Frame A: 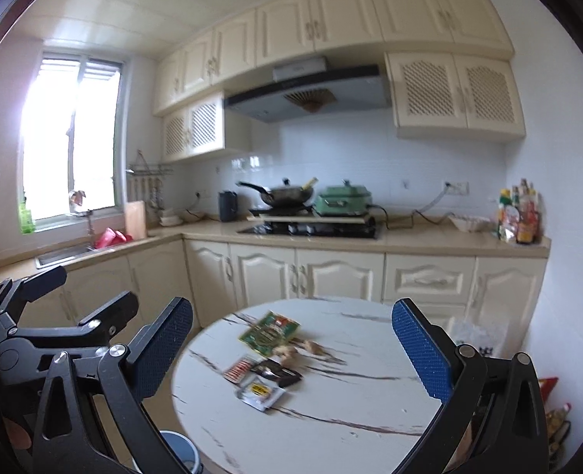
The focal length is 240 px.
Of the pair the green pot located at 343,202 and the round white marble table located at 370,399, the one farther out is the green pot.
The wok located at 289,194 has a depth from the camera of 1.301 metres.
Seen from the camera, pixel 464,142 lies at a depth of 1.147 metres.
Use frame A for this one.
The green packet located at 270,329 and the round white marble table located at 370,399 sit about 0.283 metres from each other.
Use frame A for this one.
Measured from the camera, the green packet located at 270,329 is 0.524 metres away.
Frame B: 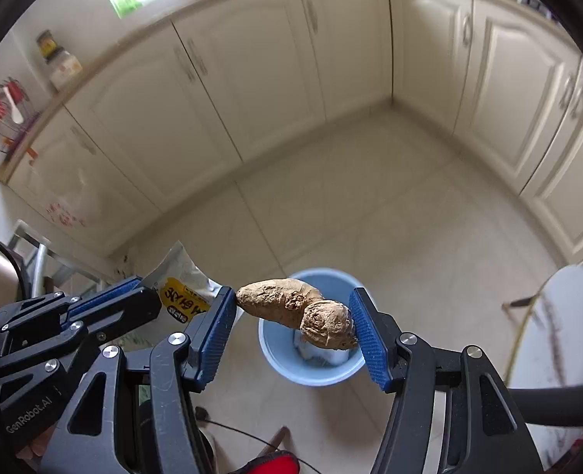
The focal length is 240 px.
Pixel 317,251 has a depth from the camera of 0.788 metres.
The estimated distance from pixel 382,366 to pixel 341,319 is 0.038 metres.
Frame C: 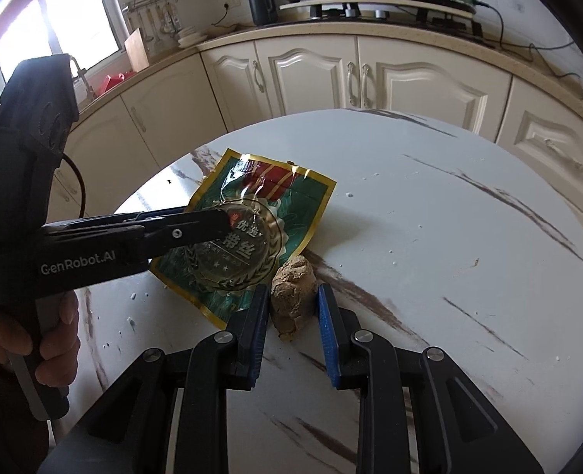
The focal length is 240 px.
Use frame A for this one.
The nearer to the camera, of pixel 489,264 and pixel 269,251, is pixel 489,264.
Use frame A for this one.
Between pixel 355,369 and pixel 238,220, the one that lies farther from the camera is pixel 238,220.
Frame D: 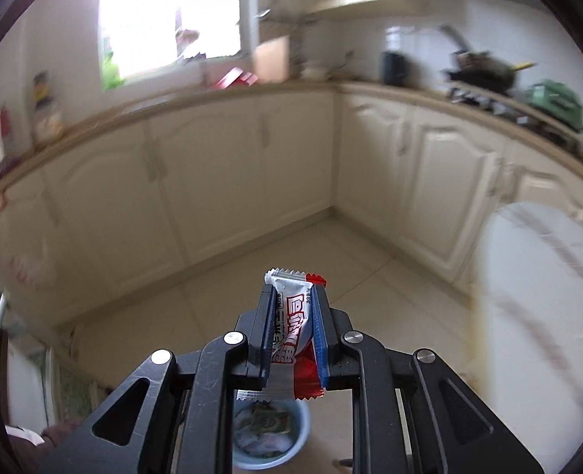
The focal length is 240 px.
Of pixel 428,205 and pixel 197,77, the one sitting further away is pixel 197,77.
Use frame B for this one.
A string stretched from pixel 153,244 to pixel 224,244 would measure 0.395 metres.
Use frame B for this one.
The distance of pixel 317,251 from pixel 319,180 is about 0.303 metres.
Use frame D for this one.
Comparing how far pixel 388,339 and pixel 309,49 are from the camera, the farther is pixel 309,49.
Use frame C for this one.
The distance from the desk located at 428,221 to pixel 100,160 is 1.148 metres.
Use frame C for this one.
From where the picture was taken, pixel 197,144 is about 1.118 metres away.
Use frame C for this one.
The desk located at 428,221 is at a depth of 0.147 metres.
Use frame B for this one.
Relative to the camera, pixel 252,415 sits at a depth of 0.558 metres.
